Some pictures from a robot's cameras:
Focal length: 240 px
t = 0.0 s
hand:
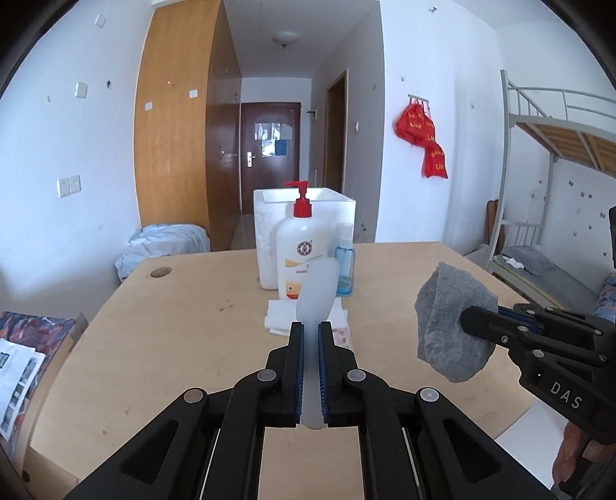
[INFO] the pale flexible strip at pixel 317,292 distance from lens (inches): 6
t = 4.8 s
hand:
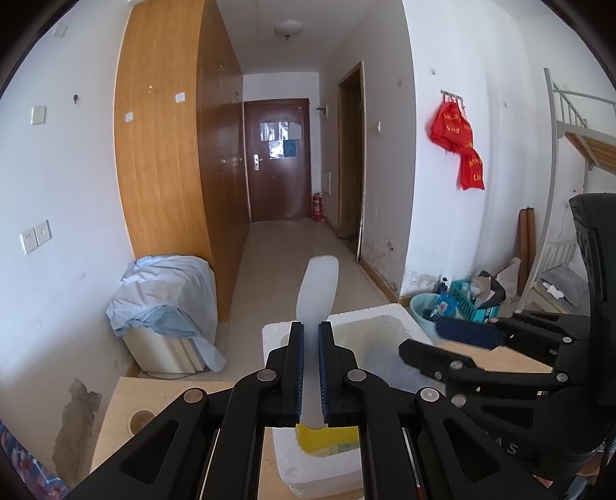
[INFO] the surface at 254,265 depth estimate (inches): 96
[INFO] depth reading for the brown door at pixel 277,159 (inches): 136
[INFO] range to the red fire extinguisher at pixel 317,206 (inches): 146
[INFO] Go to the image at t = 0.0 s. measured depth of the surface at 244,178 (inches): 149
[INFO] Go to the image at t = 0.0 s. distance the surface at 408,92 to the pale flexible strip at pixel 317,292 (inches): 77
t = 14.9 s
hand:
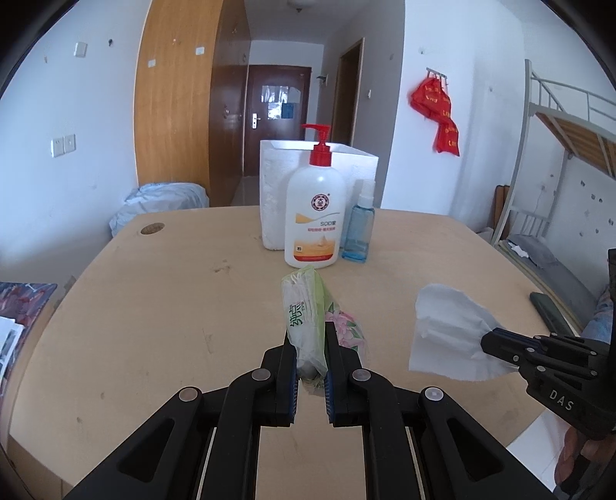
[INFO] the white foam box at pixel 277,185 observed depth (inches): 12
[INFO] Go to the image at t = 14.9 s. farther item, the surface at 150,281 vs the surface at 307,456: surface at 150,281
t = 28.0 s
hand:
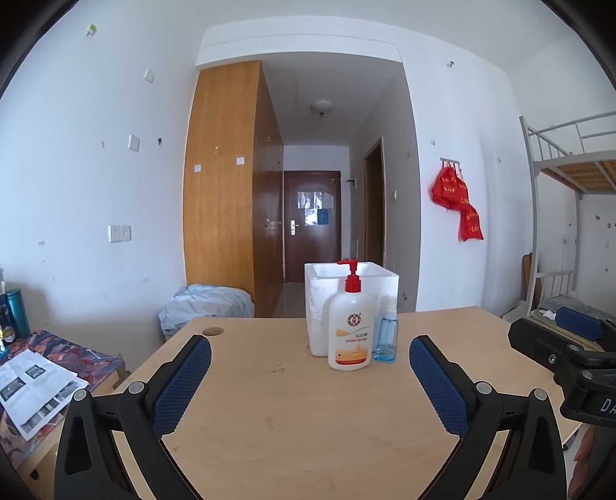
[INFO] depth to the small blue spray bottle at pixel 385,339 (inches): 16
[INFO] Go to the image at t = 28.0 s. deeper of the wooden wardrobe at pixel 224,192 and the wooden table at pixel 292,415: wooden wardrobe
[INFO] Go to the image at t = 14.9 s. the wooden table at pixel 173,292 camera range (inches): 11
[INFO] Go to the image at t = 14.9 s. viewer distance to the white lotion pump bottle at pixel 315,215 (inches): 12
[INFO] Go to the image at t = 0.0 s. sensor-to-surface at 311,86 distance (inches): 128
